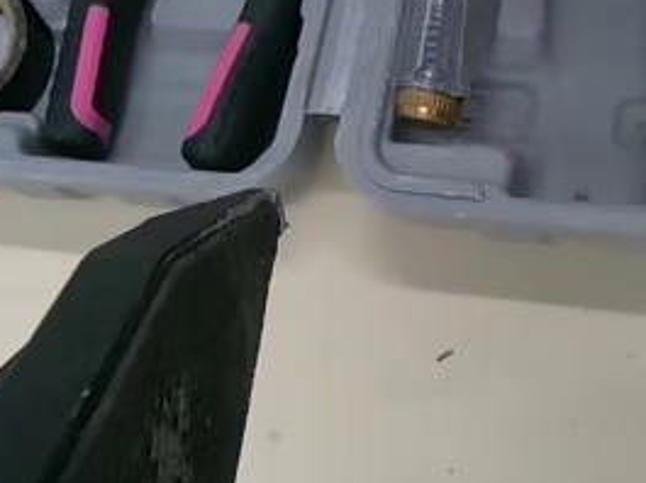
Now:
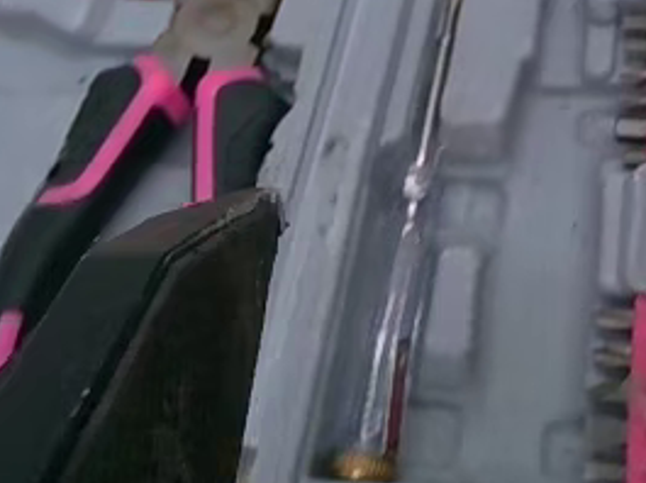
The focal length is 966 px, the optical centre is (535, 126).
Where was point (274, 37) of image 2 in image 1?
out of view
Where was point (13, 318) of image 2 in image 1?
[100, 12]
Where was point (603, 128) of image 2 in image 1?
out of view
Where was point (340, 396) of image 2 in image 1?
[416, 72]
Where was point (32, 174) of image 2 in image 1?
out of view
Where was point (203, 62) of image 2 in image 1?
out of view
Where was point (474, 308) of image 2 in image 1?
out of view
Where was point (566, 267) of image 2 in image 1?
out of view
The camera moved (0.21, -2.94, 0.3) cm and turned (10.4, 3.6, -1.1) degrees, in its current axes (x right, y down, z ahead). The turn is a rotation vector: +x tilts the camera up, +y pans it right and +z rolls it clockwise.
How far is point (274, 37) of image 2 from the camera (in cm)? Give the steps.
Match in image 1: out of view, so can't triangulate
Depth by eye ≈ 23.7 cm
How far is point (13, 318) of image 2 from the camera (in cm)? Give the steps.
Match in image 1: (100, 12)
Lens distortion: too large to triangulate
Depth by eye ≈ 19.5 cm
